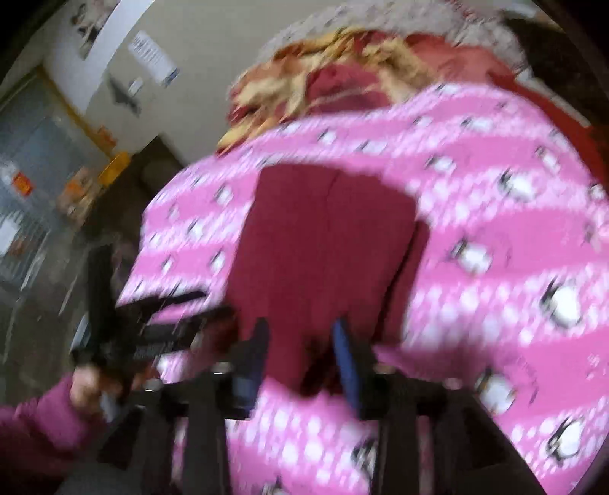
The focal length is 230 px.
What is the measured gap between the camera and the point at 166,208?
0.539m

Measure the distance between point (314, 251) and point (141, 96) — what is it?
6.487ft

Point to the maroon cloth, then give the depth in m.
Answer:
(324,246), 0.239 m

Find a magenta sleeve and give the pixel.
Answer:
(34, 422)

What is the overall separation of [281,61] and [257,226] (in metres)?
0.710

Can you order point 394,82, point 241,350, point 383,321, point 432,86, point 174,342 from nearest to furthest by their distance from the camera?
point 241,350 < point 174,342 < point 383,321 < point 432,86 < point 394,82

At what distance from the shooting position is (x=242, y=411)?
0.069 metres

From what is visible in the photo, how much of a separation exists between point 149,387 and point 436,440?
0.096 metres

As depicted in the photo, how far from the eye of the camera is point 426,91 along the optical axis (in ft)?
1.062

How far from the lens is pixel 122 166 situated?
1.275 meters

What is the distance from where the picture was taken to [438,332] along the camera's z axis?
0.179 meters

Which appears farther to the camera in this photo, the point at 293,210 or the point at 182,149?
the point at 182,149

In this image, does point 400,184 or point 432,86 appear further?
point 432,86

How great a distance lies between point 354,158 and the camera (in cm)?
31.9

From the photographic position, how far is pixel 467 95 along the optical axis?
0.844ft

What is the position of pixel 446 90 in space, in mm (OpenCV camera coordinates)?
(279, -328, 288)

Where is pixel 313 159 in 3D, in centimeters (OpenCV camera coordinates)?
(2.2, -17.3, 36.7)

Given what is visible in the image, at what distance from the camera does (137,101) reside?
1.162 metres

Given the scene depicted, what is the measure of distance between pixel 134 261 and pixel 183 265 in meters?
2.150
